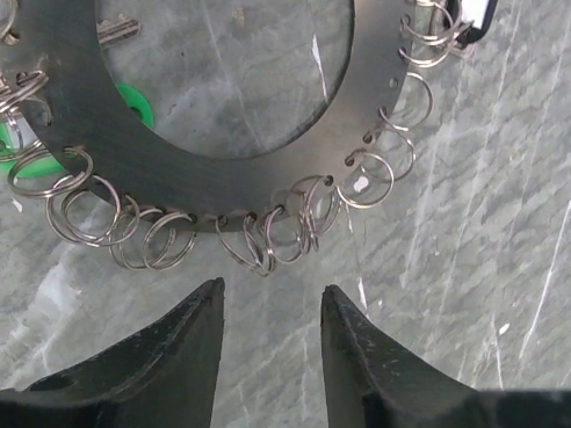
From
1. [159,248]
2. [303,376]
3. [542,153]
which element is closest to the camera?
[159,248]

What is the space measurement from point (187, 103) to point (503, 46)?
5.53 inches

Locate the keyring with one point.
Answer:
(69,67)

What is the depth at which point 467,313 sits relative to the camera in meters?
0.264

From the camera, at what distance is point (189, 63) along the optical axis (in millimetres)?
164

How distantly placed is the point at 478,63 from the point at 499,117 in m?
0.030

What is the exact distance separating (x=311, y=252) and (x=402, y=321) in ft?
0.231

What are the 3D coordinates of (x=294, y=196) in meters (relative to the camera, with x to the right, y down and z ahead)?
(0.003, -0.006, 0.192)

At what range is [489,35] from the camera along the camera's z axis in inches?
8.34

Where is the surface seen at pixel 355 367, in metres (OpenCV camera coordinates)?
(0.012, 0.026, 0.084)

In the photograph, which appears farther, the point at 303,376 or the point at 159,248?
the point at 303,376

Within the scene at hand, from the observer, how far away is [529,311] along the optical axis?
0.287 meters

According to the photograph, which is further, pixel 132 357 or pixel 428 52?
pixel 428 52

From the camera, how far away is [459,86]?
21.3cm

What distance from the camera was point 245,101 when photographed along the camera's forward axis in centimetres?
17.6

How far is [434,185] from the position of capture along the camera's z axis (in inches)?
8.86

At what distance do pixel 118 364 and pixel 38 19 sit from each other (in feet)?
0.338

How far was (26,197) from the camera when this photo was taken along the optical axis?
0.156 m

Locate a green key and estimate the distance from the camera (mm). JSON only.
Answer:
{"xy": [23, 149], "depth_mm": 149}
